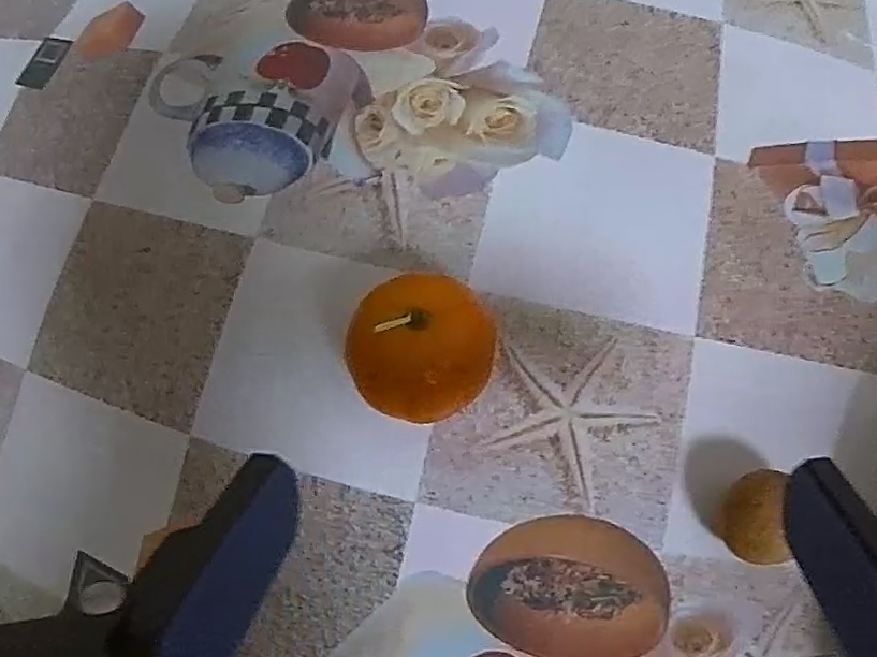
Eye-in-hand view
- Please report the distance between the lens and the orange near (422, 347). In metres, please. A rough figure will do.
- I'd estimate 0.15 metres.
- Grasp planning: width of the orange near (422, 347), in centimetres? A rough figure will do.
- I'd estimate 4 centimetres.
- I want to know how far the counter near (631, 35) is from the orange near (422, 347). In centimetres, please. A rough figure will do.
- Looks like 14 centimetres.
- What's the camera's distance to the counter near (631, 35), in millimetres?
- The depth is 222 millimetres.
